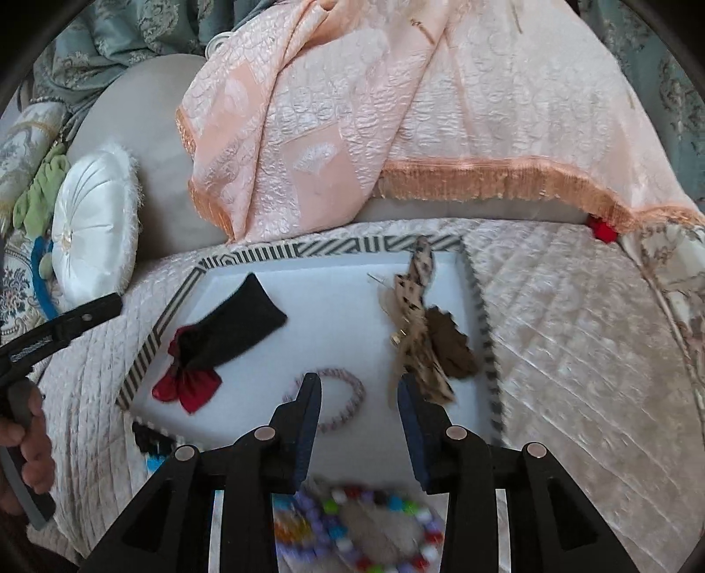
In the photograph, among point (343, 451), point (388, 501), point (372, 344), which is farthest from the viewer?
point (372, 344)

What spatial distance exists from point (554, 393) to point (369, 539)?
0.169 m

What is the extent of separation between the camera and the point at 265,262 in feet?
1.035

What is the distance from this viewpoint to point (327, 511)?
13.7 centimetres

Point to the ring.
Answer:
(348, 397)

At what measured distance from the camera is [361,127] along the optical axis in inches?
10.52

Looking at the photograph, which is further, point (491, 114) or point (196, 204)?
point (196, 204)

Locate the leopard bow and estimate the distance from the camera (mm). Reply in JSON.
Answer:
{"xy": [414, 326], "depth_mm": 186}

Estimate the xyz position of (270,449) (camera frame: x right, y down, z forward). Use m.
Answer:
(-0.025, 0.041, 0.072)

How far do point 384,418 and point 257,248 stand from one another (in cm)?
23.8

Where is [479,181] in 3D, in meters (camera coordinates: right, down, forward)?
(0.157, -0.166, 0.288)

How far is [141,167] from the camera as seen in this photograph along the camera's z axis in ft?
1.180

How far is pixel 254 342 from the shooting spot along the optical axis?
238 millimetres

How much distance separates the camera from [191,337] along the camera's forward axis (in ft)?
0.666

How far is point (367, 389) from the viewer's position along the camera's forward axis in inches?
7.78

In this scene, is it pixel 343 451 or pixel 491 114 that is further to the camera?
pixel 491 114

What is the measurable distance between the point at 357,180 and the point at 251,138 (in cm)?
16.8

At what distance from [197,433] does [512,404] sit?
0.255 m

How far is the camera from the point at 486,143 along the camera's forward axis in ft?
0.832
